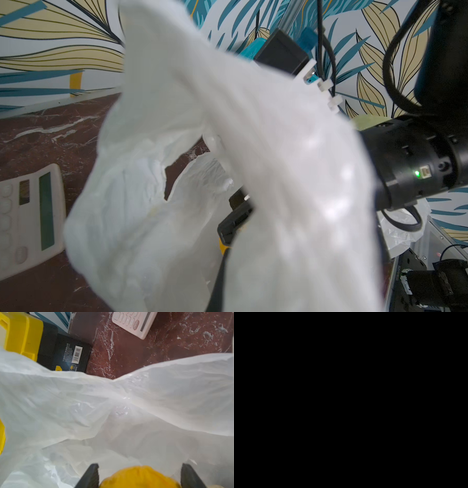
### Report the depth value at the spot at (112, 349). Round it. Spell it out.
thirty-eight centimetres

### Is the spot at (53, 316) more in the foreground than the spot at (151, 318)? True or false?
false

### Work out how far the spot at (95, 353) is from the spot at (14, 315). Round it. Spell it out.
eighteen centimetres

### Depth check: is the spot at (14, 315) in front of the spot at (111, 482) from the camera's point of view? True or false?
false

